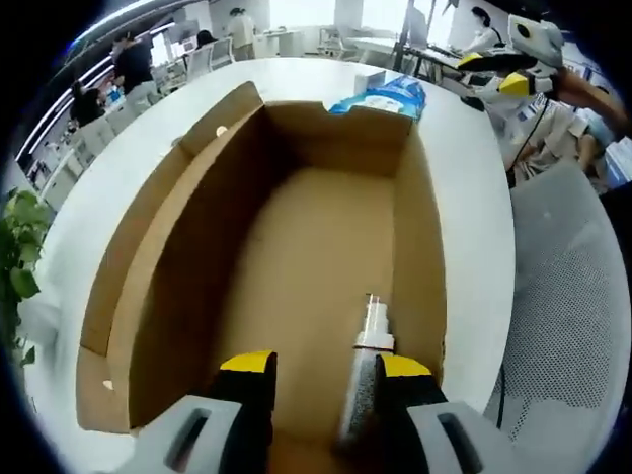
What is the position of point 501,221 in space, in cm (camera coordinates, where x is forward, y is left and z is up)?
(21.5, -25.9, 3.0)

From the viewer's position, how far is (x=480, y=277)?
0.18 meters

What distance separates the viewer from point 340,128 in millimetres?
197

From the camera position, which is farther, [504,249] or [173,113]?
[173,113]

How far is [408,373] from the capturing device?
73 mm

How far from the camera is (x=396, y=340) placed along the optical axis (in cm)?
13.0

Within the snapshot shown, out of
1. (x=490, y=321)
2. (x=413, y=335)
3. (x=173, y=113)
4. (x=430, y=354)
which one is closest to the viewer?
(x=430, y=354)

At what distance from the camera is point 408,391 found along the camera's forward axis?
60 mm

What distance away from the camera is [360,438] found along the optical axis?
90 mm

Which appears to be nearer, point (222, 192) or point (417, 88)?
point (222, 192)

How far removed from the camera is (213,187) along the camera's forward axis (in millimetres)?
147

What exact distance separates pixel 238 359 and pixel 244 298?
0.09 m

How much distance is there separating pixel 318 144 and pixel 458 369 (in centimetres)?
26.6

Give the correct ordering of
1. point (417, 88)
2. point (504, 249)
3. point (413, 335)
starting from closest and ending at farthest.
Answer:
point (413, 335), point (504, 249), point (417, 88)

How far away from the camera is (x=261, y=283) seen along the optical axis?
17.9 centimetres

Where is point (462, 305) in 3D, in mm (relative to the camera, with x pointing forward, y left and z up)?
(164, -142, -63)

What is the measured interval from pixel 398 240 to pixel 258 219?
13.8cm

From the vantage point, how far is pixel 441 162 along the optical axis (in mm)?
270

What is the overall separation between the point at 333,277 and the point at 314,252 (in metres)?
0.03

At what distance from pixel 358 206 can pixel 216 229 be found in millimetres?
139

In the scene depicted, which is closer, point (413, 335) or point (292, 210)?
point (413, 335)

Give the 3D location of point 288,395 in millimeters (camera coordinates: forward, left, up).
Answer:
(129, 23, -120)

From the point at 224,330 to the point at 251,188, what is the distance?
0.442 feet
